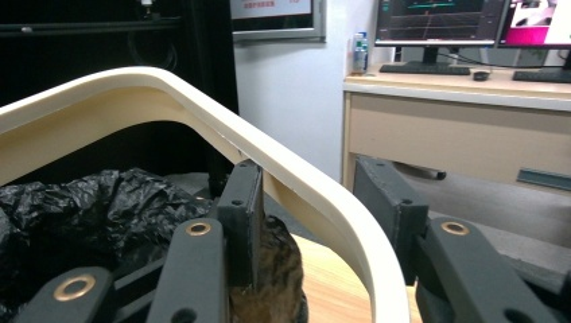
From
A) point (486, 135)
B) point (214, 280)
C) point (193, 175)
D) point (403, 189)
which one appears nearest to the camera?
point (214, 280)

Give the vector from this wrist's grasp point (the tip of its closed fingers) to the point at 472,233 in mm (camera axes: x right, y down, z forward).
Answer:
(35, 10, -45)

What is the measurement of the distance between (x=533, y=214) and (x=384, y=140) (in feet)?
2.957

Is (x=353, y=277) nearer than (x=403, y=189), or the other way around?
(x=403, y=189)

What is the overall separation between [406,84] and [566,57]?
72.8 centimetres

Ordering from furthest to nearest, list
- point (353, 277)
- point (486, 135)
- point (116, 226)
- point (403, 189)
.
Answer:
point (486, 135)
point (353, 277)
point (116, 226)
point (403, 189)

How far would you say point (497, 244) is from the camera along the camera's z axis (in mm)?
1373

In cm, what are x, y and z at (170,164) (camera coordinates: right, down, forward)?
(-70.7, 2.1, 180.6)

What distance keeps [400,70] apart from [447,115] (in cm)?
38.8

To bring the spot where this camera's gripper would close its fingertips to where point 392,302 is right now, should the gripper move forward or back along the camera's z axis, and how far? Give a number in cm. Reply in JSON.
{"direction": "back", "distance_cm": 5.1}

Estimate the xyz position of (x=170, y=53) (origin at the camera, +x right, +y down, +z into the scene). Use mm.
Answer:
(-608, -577, 1549)

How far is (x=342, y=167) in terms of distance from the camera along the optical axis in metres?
1.698

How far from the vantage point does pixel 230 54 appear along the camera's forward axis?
1.478 m

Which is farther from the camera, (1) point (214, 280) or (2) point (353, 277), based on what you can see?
(2) point (353, 277)

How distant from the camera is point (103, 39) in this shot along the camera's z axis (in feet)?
4.242

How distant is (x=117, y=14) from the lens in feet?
4.314

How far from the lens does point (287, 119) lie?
1.777 m

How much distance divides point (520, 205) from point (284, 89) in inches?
58.12

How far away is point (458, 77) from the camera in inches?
53.70

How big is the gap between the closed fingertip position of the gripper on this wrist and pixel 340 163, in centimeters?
161.2

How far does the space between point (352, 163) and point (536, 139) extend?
2.759ft

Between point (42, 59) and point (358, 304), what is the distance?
4.608ft

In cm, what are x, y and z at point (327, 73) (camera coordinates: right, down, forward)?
(22.3, -45.4, 150.7)

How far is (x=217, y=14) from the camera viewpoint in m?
1.414

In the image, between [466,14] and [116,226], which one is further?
[466,14]

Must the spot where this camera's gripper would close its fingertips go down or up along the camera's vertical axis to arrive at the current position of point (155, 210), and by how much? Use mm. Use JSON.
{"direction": "down", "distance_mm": 31}

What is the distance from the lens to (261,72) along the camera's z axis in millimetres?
1742
